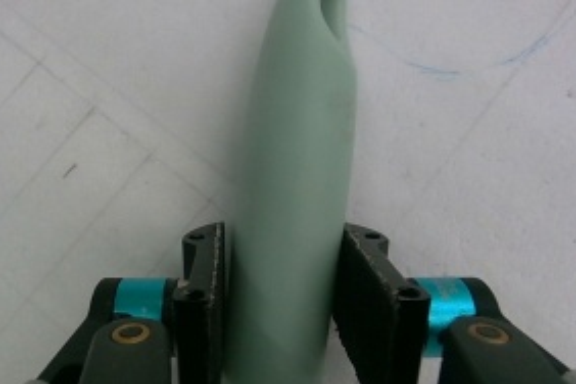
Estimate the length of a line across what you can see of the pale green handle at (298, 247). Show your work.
Real size ≈ 2.0 cm
Edge pixels: (233, 239), (335, 252)
Size in pixels = sqrt((335 - 233)^2 + (252 - 239)^2) = 103 px
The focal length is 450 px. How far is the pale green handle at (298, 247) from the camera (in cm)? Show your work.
Depth = focal length * real size / size in pixels = 450 * 2.0 / 103 = 8.7 cm
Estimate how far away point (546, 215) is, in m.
0.109
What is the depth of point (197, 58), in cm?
11.5
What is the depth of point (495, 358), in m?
0.062
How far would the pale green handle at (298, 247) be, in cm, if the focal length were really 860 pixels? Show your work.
Depth = focal length * real size / size in pixels = 860 * 2.0 / 103 = 16.7 cm
